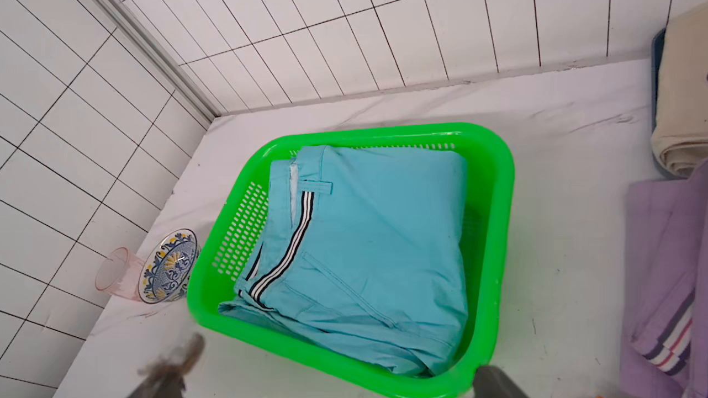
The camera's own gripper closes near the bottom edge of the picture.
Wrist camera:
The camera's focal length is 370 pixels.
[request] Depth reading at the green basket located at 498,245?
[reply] Somewhere near 320 millimeters.
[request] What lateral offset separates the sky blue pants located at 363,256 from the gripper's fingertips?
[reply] Around 32 millimeters to the right.
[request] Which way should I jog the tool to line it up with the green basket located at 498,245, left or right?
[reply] Right, as far as I can tell.
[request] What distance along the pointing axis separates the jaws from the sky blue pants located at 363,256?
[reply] 269 millimeters.
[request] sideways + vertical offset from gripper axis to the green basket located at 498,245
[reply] The gripper should go 142 millimeters to the right and 106 millimeters down.
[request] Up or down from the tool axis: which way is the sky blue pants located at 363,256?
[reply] Go down.
